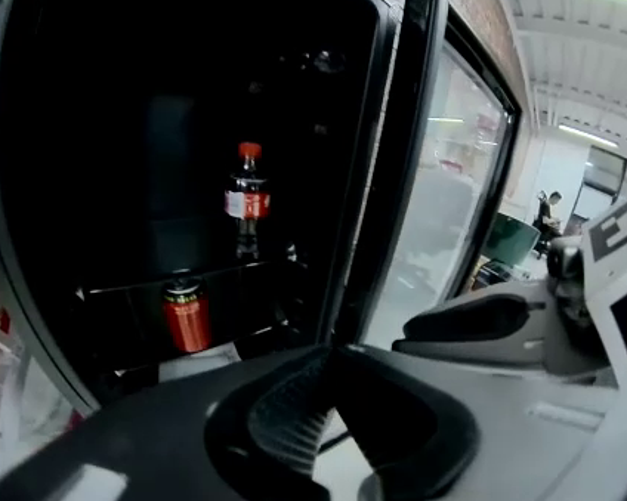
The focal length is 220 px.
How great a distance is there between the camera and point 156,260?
0.436 meters

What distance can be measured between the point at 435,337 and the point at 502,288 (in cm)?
6.6

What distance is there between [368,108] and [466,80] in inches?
7.08

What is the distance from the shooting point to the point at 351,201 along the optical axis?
25.6 cm

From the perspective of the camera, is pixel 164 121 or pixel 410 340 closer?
pixel 410 340

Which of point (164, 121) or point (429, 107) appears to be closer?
point (429, 107)

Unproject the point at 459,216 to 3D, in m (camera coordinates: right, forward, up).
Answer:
(0.281, 0.379, 0.064)

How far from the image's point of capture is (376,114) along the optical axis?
0.681 ft

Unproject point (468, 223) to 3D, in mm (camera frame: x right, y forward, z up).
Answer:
(333, 418, 55)

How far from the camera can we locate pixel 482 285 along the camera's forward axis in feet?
3.768

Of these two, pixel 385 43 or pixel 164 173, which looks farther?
pixel 164 173

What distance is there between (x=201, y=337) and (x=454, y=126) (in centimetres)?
48.6

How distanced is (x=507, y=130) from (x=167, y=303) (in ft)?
2.210

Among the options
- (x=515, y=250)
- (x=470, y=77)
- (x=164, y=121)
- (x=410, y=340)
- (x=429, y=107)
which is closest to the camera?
(x=410, y=340)

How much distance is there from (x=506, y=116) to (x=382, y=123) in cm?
35.8

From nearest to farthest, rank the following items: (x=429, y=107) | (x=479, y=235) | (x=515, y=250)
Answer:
1. (x=429, y=107)
2. (x=479, y=235)
3. (x=515, y=250)

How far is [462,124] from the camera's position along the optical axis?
10.41 inches

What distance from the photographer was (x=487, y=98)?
0.263m

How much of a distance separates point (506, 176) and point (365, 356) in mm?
515

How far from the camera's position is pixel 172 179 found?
39.2cm

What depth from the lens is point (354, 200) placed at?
25.2cm

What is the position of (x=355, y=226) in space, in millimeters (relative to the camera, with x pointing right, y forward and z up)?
(50, 260, 28)

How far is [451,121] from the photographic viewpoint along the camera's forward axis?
0.250m
